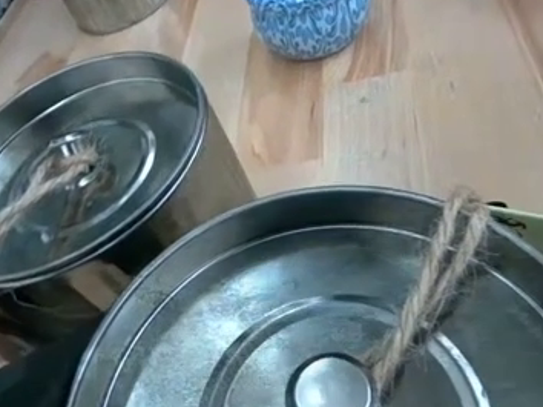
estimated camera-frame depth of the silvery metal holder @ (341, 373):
7.2 centimetres
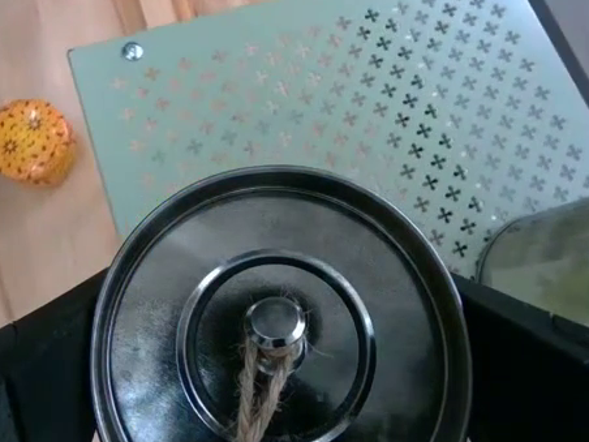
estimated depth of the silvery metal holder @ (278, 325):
8.1 centimetres
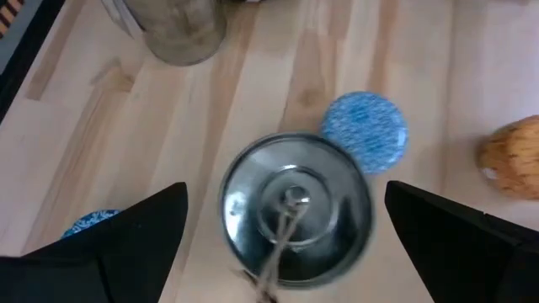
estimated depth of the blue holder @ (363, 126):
19.0 centimetres
